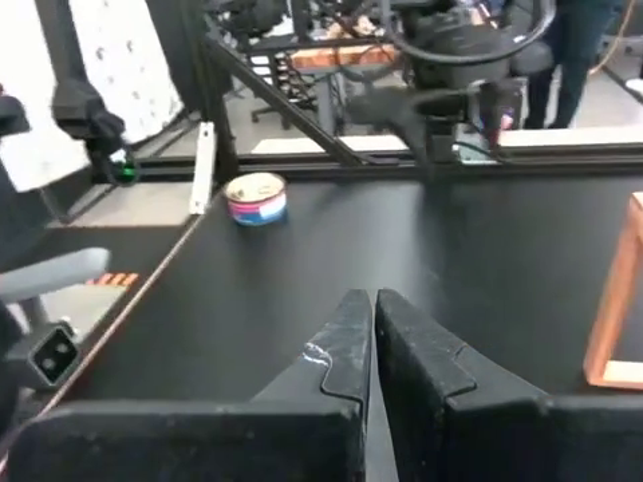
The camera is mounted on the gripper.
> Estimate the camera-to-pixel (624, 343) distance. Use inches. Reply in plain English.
Roughly 14.7 inches from the viewpoint.
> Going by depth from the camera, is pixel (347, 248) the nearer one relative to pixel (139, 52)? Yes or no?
Yes
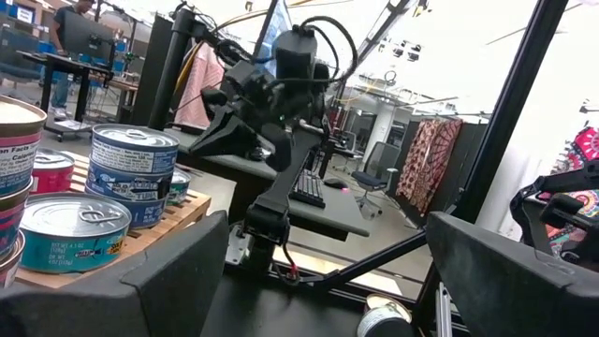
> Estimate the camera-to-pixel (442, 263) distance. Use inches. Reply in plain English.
Roughly 3.8 inches from the viewpoint.
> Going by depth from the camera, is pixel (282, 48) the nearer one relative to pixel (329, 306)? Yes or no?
Yes
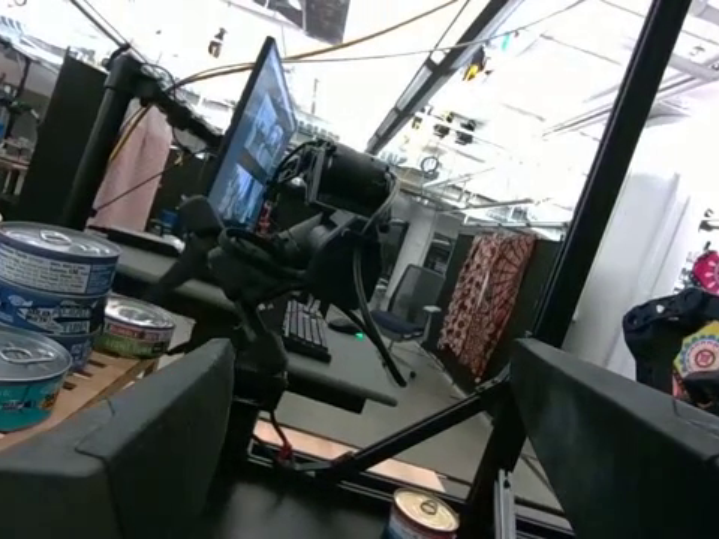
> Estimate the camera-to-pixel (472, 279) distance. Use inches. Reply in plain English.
Roughly 202.3 inches from the viewpoint.
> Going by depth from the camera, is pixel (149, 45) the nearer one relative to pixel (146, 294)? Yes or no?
No
